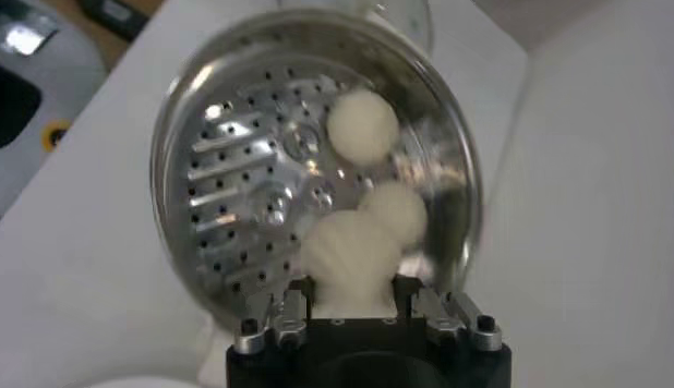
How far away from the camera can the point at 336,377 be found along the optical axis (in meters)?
0.126

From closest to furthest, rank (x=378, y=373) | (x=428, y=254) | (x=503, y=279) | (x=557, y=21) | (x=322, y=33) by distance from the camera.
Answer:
(x=378, y=373)
(x=322, y=33)
(x=428, y=254)
(x=503, y=279)
(x=557, y=21)

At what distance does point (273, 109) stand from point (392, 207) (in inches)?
5.97

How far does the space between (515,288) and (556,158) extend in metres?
0.224

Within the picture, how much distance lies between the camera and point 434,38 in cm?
65.6

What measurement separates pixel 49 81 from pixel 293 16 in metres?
0.851

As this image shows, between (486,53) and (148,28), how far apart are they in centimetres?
59.0

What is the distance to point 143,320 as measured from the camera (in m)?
0.411

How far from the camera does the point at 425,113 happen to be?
0.385 meters

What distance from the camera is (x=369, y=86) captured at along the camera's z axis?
399mm

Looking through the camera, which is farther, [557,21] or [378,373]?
[557,21]

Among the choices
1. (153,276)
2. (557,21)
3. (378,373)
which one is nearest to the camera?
(378,373)

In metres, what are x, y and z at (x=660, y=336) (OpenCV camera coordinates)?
(0.324, 0.143, 0.352)

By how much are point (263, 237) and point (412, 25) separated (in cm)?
49.6

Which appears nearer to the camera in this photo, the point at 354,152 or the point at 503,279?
the point at 354,152

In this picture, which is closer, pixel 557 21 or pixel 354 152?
pixel 354 152

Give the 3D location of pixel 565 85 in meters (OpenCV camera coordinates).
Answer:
(0.412, -0.195, 0.644)

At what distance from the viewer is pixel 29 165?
80.5 cm

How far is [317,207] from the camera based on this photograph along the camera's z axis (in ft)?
1.183

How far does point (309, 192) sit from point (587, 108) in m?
0.501

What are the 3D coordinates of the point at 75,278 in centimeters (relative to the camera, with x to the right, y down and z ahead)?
(-28.9, 9.4, 39.3)

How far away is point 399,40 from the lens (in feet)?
1.134

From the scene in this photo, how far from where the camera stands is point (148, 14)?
45.58 inches
